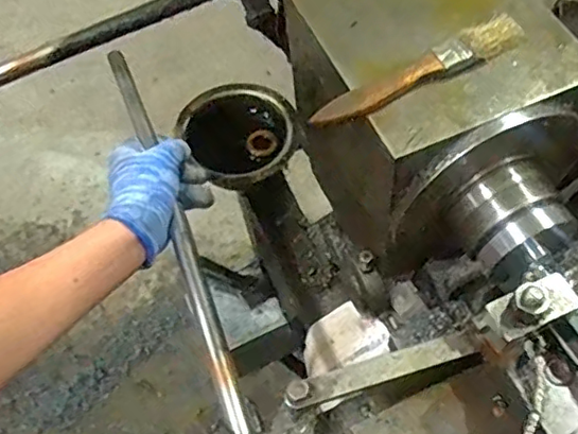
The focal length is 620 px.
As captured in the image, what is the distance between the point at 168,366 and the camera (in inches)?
54.69

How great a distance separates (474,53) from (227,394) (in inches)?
11.27

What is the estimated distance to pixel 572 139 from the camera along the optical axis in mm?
403

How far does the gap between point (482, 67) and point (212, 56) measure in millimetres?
1604

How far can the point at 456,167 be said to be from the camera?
38.3cm

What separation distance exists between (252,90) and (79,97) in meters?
1.22

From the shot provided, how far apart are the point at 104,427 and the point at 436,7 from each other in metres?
1.18

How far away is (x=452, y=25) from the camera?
41.1 cm

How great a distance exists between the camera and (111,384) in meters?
1.38

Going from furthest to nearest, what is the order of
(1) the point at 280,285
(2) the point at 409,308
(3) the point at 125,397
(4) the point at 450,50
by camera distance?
(3) the point at 125,397 > (1) the point at 280,285 > (2) the point at 409,308 > (4) the point at 450,50

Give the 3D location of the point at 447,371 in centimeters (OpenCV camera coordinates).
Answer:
(11.3, 11.0, 43.5)

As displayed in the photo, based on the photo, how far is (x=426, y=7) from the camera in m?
0.42

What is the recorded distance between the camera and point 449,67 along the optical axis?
38.6 cm

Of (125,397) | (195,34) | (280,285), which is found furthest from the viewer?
(195,34)

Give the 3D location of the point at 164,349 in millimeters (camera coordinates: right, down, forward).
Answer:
(-273, 294, 1411)

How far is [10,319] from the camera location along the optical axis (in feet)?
1.40

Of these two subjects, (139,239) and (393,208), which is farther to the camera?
(139,239)

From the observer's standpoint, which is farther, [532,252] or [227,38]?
[227,38]

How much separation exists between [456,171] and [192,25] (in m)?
1.56

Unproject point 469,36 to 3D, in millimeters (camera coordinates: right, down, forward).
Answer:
(116, -116, 390)

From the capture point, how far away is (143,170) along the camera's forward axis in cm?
52.0

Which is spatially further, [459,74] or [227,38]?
[227,38]

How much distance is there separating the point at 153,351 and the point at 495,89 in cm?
118.2
